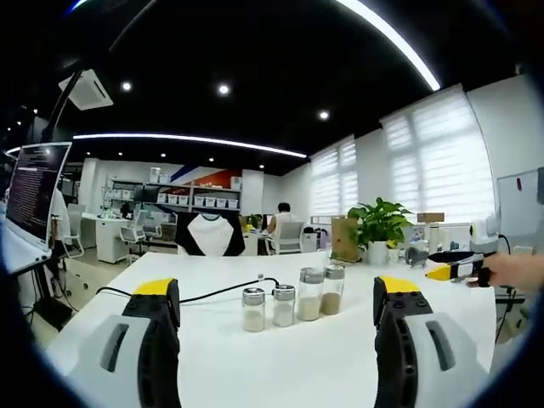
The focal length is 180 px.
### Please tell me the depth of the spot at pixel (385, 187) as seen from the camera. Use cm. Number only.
243.4

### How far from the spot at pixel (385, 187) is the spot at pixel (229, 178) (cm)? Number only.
428.7

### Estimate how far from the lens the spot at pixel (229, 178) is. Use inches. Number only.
208.6

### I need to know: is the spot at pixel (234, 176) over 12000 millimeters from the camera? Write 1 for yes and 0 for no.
0

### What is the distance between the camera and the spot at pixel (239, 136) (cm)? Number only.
384.4

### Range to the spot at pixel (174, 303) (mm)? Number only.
86

